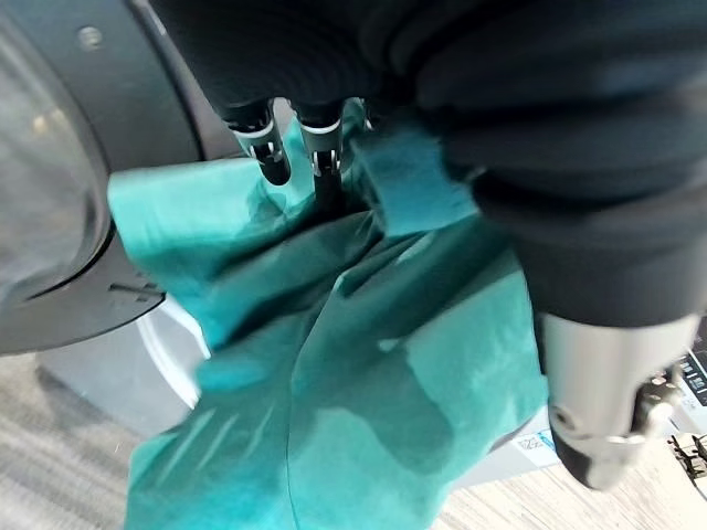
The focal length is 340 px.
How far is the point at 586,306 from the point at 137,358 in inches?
18.38

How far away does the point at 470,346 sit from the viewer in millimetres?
116

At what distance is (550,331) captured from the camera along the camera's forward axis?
7.0 centimetres

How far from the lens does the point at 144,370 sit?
0.415 meters

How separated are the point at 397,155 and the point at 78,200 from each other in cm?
24.7

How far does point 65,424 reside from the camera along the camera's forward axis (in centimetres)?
48.7

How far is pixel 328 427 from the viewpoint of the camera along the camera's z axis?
4.89 inches

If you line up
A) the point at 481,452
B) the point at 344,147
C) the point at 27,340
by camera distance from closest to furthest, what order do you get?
the point at 481,452
the point at 344,147
the point at 27,340

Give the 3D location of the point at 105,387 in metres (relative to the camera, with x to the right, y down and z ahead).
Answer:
(-0.325, 0.130, 0.437)

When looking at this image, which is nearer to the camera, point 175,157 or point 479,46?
point 479,46

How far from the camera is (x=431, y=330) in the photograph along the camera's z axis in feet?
0.399

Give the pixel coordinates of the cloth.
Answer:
[365,364]

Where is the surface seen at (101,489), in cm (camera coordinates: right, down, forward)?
(-36.3, 28.6, 47.7)

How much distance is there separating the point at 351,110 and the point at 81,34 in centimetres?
14.5

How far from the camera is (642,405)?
7.0 centimetres

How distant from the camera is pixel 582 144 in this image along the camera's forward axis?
0.153 feet

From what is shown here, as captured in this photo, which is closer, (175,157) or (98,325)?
(175,157)

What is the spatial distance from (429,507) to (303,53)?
0.447ft
